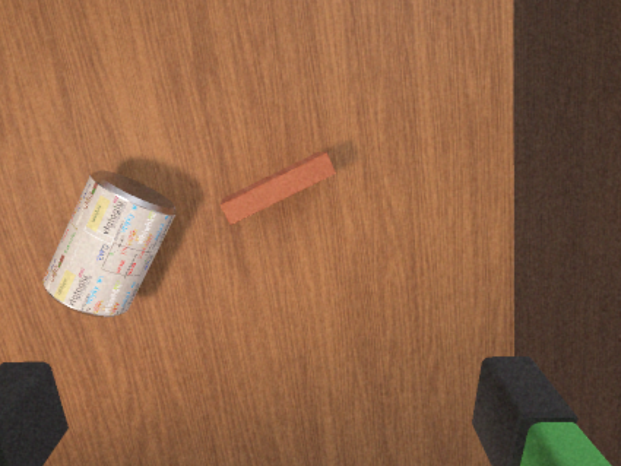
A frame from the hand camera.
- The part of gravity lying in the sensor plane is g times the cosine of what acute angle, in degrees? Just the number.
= 76
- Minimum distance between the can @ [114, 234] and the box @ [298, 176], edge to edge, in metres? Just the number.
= 0.040
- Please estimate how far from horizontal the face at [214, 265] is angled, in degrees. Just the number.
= 0
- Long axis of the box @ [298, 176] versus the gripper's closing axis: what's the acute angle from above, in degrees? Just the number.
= 24
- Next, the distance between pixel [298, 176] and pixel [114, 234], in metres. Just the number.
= 0.159
